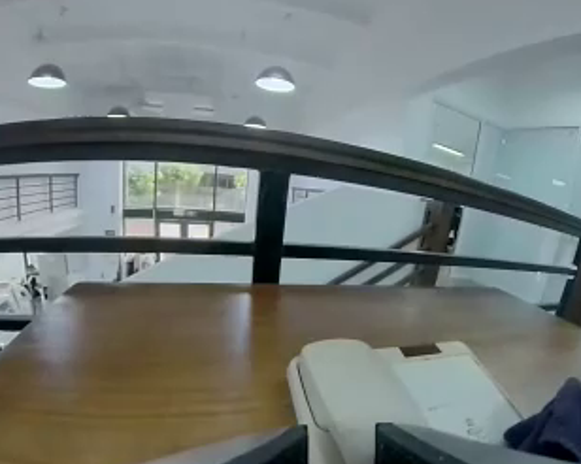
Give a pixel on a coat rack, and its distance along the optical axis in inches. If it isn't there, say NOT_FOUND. NOT_FOUND
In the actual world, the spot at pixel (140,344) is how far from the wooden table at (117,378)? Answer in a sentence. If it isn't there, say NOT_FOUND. In the real scene, the spot at pixel (140,344) and the wooden table at (117,378) are separated by 2.6 inches, point to point.
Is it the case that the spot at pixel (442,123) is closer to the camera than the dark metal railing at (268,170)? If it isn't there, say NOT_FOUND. nope
